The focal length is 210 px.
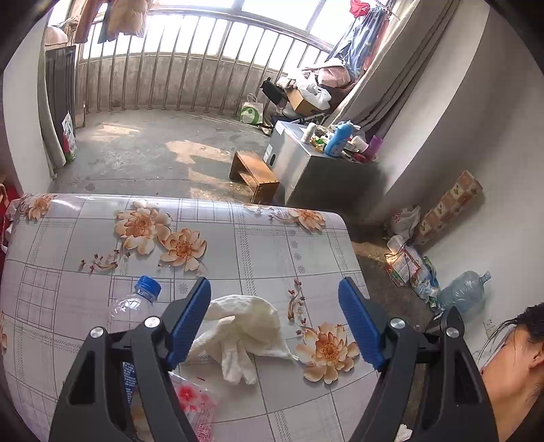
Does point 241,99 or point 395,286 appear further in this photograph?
point 241,99

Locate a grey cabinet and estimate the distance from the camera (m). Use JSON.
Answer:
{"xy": [316, 169], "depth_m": 0.929}

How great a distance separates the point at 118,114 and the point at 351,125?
77.13 inches

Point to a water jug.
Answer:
(462, 294)

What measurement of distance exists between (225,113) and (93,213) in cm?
197.1

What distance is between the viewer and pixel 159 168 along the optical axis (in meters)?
1.067

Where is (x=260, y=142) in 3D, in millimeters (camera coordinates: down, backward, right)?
(-722, -1642, -105)

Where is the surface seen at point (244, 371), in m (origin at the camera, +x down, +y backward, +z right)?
(0.175, -0.212, -0.035)

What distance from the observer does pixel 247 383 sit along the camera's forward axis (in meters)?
0.205

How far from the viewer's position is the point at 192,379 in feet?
0.628

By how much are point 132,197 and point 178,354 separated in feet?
1.179

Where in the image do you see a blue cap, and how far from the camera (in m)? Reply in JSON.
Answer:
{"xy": [148, 287], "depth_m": 0.204}

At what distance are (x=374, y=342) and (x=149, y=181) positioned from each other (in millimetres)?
1198

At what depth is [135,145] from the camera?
113.3cm

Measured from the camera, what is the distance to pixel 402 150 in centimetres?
103.2

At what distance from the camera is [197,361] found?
20.9cm

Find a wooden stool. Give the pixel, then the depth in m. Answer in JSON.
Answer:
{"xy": [254, 175], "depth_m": 0.998}

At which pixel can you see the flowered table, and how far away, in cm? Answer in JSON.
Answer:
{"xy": [265, 231], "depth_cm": 37.8}

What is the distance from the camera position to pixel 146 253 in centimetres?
27.3

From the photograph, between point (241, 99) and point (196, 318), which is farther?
point (241, 99)

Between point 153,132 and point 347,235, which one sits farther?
point 153,132

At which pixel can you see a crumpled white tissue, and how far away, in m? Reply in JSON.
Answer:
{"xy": [241, 332], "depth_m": 0.235}

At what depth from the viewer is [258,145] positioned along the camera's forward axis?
5.255 ft
